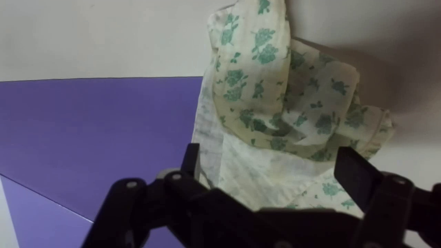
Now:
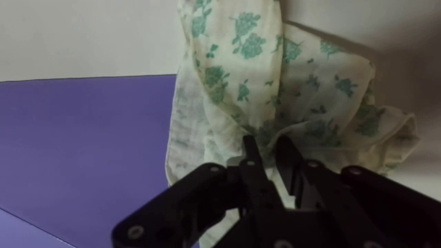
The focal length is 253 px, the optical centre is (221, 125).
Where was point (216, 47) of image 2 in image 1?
[239, 54]
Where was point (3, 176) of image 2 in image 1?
[41, 164]
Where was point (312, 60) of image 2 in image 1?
[313, 67]
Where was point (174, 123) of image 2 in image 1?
[199, 116]
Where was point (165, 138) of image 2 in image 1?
[190, 129]
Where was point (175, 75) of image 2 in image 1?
[201, 77]
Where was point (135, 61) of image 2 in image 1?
[167, 65]
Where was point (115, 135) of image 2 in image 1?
[146, 127]
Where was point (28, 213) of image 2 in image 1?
[61, 197]
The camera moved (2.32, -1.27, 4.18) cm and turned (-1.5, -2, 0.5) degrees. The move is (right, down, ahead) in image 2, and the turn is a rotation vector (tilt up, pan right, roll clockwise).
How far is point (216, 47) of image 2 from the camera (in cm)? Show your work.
In image 1: (239, 54)
Lens distortion: small
With the camera's turn undone = (239, 54) rotated by (1.5, 2, -0.5) degrees = (247, 46)
Shift in x = 247 − 216 = 31 px
Pixels from centre = 247 − 221 = 26 px
Depth = (focal length × move right − pixels from centre × move ahead) ÷ shift = (253 × 2.32 − 26 × 4.18) ÷ 31 = (586.96 − 108.68) ÷ 31 = 478.28 ÷ 31 = 15.4 cm
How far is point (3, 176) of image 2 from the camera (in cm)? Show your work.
In image 1: (41, 164)
Lens distortion: small
With the camera's turn undone = (41, 164) rotated by (1.5, 2, -0.5) degrees = (55, 158)
Shift in x = 55 − 3 = 52 px
Pixels from centre = 55 − 221 = -166 px
Depth = (focal length × move right − pixels from centre × move ahead) ÷ shift = (253 × 2.32 − (-166) × 4.18) ÷ 52 = (586.96 − (-693.88)) ÷ 52 = 1280.84 ÷ 52 = 24.6 cm
